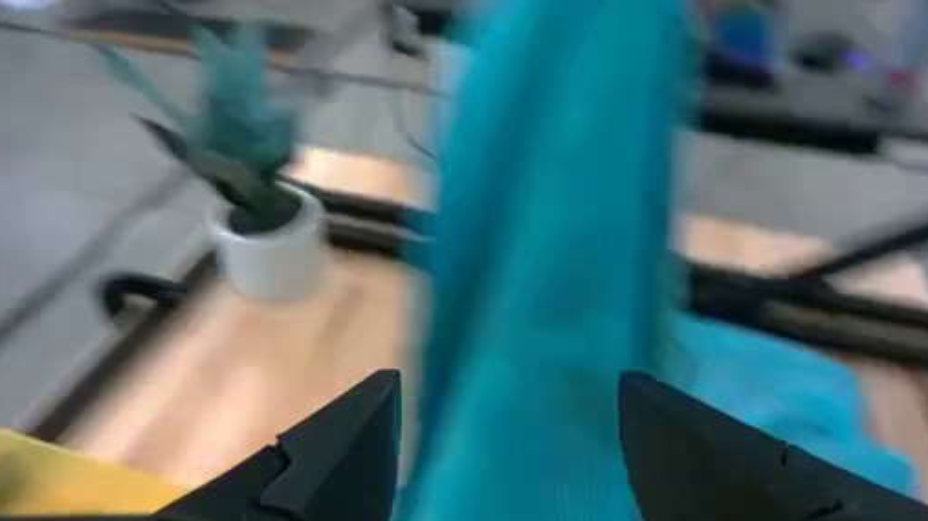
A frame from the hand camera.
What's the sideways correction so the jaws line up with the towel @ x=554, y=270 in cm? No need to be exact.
right: 1 cm

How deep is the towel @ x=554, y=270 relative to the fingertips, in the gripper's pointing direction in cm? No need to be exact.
3 cm

